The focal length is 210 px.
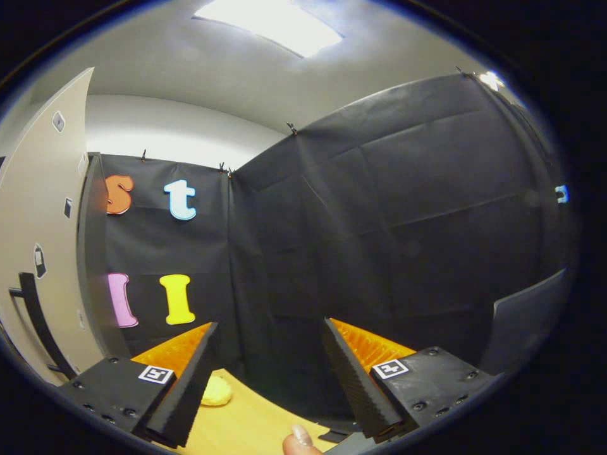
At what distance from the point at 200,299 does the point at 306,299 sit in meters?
0.563

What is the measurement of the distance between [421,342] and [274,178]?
3.611 feet

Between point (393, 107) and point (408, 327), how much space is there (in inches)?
38.53

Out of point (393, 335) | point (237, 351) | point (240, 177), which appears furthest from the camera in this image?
point (240, 177)

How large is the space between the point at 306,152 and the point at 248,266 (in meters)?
0.750

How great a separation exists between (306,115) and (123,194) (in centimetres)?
216.1

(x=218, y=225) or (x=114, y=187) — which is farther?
(x=218, y=225)

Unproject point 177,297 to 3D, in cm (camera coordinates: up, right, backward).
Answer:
(-41.0, -62.0, -82.8)

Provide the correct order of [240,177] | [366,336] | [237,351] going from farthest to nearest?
1. [240,177]
2. [237,351]
3. [366,336]

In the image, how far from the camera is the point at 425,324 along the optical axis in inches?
21.66

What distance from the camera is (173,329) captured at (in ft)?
2.449

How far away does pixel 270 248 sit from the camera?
1020 millimetres

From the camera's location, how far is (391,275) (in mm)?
669

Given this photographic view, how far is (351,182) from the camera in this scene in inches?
31.31

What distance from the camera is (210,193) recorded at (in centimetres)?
115.6

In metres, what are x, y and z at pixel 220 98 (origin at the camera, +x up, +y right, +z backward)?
(1.539, -0.784, -1.590)

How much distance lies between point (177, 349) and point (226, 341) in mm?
1137

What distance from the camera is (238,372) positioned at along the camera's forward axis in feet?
2.979

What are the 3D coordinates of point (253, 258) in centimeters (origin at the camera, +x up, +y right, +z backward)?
(-19.2, -26.9, -108.0)

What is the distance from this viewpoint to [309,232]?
0.898m

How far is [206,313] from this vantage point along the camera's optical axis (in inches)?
36.10

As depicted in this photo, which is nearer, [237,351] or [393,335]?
[393,335]
